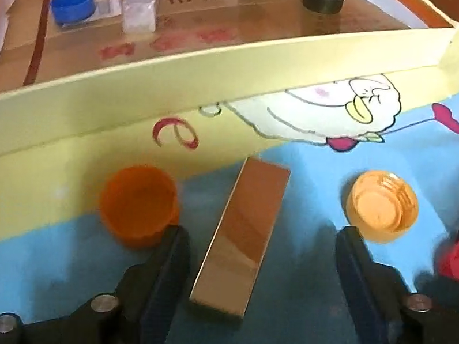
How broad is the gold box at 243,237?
18 mm
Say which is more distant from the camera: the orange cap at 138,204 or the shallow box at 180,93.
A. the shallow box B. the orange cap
A
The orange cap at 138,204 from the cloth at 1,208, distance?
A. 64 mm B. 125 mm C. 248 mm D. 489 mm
A
